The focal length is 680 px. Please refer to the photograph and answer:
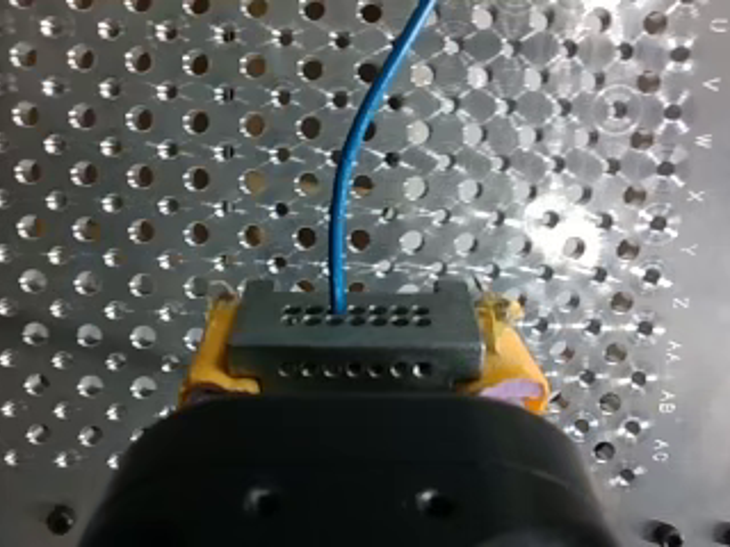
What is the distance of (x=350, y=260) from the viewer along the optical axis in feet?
0.843

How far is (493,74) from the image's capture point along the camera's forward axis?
24.7cm

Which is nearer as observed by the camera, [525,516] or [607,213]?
[525,516]

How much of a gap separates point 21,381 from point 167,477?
0.707 ft

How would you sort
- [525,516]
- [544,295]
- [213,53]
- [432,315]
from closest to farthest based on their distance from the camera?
[525,516], [432,315], [213,53], [544,295]

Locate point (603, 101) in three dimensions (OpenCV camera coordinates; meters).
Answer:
(0.086, -0.062, 0.250)

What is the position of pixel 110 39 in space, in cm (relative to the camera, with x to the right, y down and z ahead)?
(-8.9, -8.2, 24.0)

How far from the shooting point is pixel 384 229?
0.255 m

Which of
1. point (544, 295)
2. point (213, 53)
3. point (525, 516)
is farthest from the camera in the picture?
point (544, 295)

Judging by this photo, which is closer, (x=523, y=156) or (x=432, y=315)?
(x=432, y=315)

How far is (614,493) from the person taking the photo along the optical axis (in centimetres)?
27.6

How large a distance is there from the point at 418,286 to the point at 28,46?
0.536ft

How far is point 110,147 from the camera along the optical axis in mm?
247

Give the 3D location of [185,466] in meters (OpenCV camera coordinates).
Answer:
(-0.020, 0.022, 0.077)

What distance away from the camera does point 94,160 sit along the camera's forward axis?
0.247m

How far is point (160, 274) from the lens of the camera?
0.836ft

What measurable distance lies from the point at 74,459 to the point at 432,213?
17.0cm

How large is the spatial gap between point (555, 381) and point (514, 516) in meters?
0.205

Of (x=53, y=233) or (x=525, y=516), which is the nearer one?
(x=525, y=516)

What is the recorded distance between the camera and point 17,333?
25.7 centimetres

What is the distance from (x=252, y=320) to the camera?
0.401ft

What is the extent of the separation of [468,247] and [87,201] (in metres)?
0.142

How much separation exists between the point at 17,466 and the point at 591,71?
26.4cm
